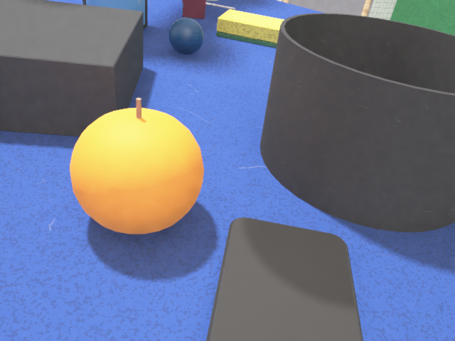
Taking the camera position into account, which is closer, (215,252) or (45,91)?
(215,252)

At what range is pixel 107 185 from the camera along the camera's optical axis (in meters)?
0.175

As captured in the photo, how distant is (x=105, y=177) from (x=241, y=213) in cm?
9.5

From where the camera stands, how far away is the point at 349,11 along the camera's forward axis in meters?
1.788

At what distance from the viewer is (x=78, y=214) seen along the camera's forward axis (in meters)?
0.222

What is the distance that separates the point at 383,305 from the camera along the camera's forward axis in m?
0.195

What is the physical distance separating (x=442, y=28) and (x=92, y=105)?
4.195m

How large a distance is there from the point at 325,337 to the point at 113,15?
1.098ft

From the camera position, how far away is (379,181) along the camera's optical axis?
0.224 meters

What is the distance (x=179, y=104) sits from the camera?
35.8 centimetres

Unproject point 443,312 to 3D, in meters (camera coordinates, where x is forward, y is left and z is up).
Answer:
(0.197, -0.112, -0.074)

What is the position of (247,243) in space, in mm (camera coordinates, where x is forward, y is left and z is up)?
(208, -11, -40)

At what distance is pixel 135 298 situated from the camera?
18.1 centimetres

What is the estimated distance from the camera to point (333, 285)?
0.192m

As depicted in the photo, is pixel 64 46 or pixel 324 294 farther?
pixel 64 46

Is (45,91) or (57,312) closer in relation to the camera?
(57,312)

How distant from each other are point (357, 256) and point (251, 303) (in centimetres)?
8.0
